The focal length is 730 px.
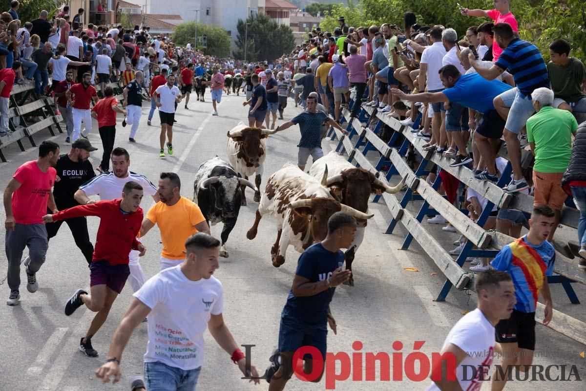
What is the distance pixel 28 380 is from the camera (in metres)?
7.30

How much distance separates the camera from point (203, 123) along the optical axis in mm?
27094

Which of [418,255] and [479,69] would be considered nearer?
[479,69]

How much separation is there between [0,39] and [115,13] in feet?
134

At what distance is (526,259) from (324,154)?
47.4ft

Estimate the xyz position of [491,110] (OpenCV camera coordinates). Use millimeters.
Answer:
(2831, -1211, 10492)

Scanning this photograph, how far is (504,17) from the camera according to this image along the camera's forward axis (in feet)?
40.8

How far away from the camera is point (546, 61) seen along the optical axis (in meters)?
16.6

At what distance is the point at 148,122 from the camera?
25.8 metres

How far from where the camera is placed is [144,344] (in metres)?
8.36

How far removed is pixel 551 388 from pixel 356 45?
1548 centimetres

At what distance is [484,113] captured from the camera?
34.8 feet

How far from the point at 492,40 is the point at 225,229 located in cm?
538

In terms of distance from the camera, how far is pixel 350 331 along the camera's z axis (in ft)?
29.8

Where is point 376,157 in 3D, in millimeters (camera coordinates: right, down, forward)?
(2481, -1142, 21875)

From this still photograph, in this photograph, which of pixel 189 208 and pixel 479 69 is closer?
pixel 189 208

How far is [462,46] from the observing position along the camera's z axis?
46.4 ft

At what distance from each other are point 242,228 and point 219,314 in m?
8.12

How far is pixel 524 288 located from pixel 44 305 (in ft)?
19.4

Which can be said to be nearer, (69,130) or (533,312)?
(533,312)

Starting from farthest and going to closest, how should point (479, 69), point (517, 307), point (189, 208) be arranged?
point (479, 69), point (189, 208), point (517, 307)

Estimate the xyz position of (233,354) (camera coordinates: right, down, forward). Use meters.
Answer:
(-0.46, 1.21, 5.59)

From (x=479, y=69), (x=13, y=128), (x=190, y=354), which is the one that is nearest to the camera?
(x=190, y=354)
